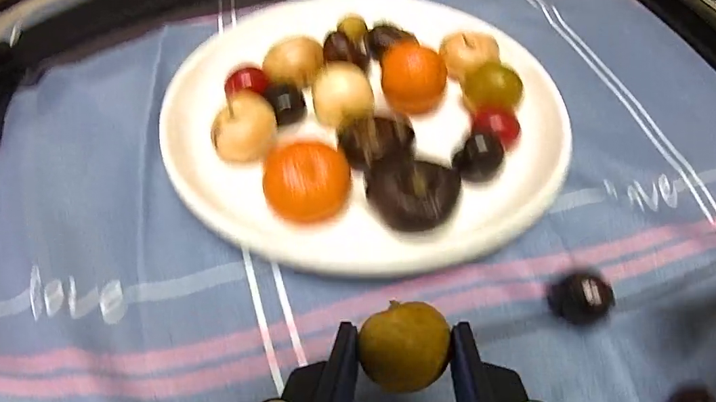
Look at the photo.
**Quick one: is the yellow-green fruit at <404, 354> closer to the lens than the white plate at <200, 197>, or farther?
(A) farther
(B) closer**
(B) closer

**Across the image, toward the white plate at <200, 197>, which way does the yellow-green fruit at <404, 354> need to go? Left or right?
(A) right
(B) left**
(B) left

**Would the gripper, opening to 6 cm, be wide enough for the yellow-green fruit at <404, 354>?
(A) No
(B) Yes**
(B) Yes

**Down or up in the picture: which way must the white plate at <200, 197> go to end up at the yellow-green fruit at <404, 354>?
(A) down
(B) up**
(A) down

